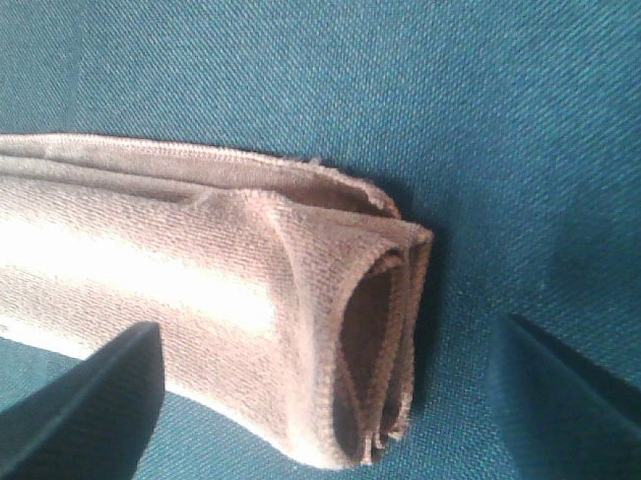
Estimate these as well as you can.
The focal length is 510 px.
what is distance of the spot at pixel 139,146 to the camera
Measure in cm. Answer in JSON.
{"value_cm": 19.9}
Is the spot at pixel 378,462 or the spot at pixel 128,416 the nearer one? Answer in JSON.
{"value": "spot at pixel 128,416"}
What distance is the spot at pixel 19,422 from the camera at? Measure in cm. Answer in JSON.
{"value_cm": 7.7}
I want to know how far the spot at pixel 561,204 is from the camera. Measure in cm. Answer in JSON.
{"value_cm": 14.2}
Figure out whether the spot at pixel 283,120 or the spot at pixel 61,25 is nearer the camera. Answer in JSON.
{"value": "spot at pixel 283,120"}
